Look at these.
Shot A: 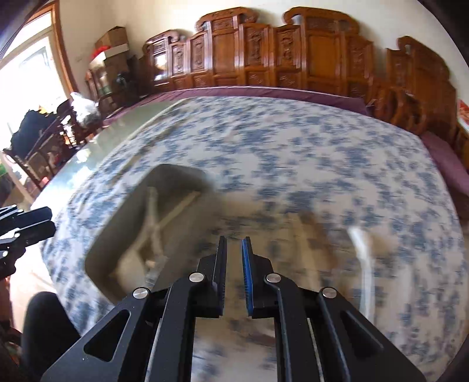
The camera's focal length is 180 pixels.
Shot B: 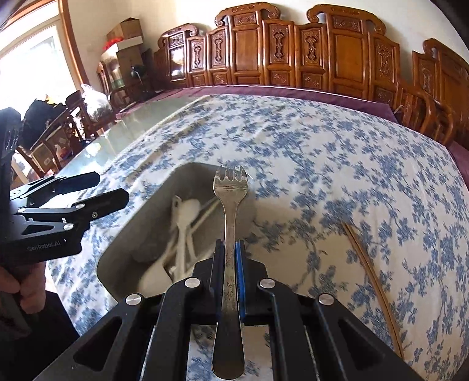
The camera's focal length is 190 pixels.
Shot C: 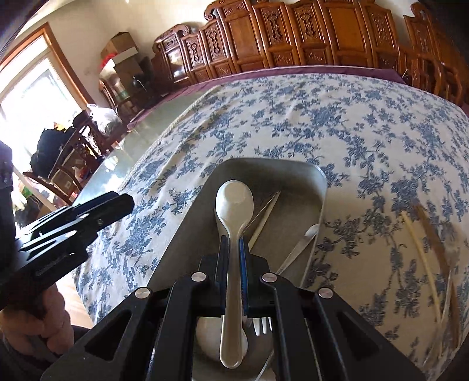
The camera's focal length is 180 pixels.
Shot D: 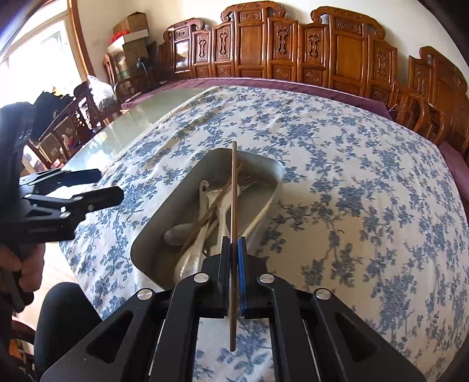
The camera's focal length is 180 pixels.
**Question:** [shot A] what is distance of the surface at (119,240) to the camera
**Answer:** 232 millimeters.

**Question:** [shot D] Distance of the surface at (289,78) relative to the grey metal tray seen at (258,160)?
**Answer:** 1155 millimeters.

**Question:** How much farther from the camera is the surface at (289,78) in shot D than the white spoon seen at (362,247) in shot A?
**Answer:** 833 millimeters.

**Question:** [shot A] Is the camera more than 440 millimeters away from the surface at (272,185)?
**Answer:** No.

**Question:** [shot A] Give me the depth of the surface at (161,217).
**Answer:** 270 millimeters.

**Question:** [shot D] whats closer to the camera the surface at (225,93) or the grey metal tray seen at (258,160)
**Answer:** The grey metal tray seen at (258,160).

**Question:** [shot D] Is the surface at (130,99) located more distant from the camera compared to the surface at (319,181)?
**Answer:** Yes.

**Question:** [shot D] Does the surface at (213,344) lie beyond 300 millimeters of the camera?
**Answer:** No.

